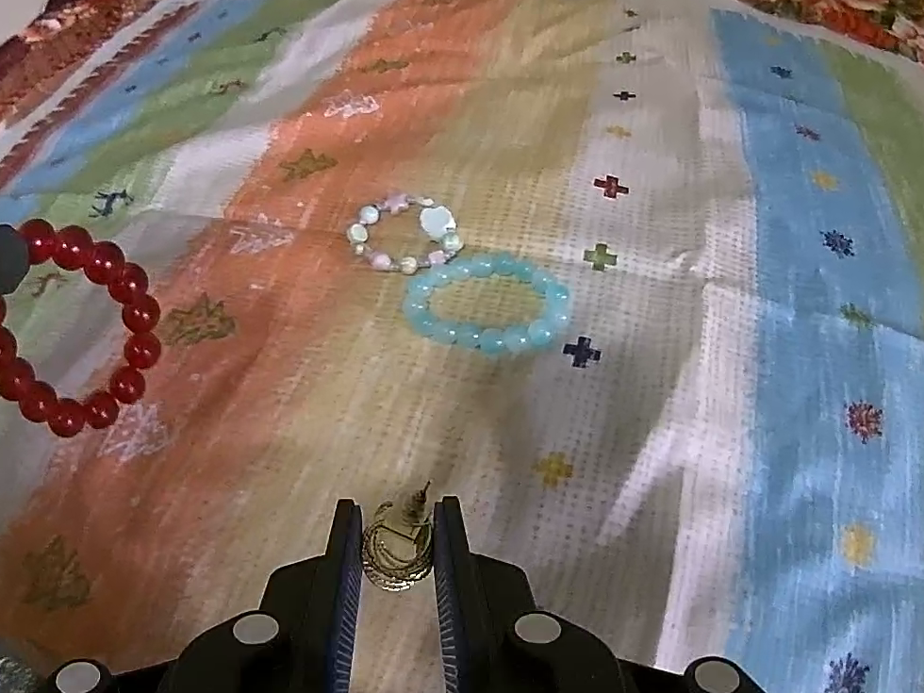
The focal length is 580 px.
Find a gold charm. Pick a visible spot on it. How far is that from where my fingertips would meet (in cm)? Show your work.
Where the fingertips would meet: at (410, 543), depth ≈ 12.9 cm
Gold charm: at (395, 546), depth ≈ 11.9 cm
Ahead = object depth − fingertip depth = 11.9 − 12.9 = -1.0 cm
Right of the fingertips ≈ -0.3 cm
Down from the fingertips ≈ -0.2 cm
Distance = √(ahead² + right² + down²) = √((-1.0)² + (-0.3)² + (-0.2)²) = 1.1 cm
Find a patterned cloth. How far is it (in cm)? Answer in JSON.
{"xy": [840, 426], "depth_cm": 20.5}
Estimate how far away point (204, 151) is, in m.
0.38
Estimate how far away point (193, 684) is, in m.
0.07
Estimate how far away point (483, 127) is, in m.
0.35
